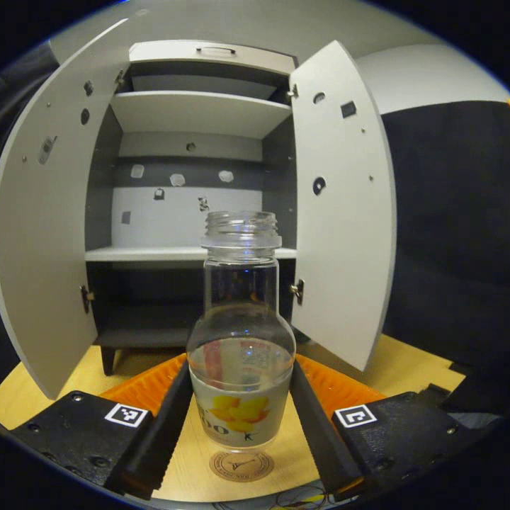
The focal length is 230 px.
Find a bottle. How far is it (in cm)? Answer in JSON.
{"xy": [241, 346], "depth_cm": 10.0}
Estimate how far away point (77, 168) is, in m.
0.289
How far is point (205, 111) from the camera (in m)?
0.496
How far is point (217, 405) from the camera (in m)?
0.099
